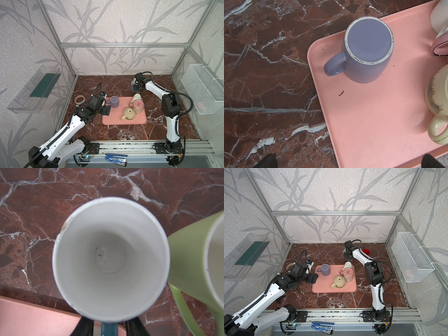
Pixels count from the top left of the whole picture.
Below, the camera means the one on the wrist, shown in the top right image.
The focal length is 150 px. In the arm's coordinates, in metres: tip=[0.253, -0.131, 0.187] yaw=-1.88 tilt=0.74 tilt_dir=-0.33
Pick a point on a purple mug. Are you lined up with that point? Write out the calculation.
Purple mug: at (368, 50)
Spot straight below the gripper: (348, 138)
Offset right in the image ~ 0.030 m
Offset up in the image ~ 0.120 m
Image right, in the arm's axes = (cos(yaw), sin(yaw)) = (cos(-1.88), sin(-1.88)) = (-0.304, -0.953)
Image up, in the arm's axes = (-sin(yaw), cos(yaw)) = (0.953, -0.304)
Move = offset right * image right + offset up * image up = 0.030 * (-0.304, -0.953) + 0.120 * (0.953, -0.304) = (0.105, -0.065) m
New position = tip + move = (0.253, -0.131) + (0.105, -0.065) = (0.358, -0.196) m
Distance to move = sqrt(0.105**2 + (-0.065)**2) = 0.123 m
Lined up (within 0.02 m)? 0.123 >= 0.02, so no
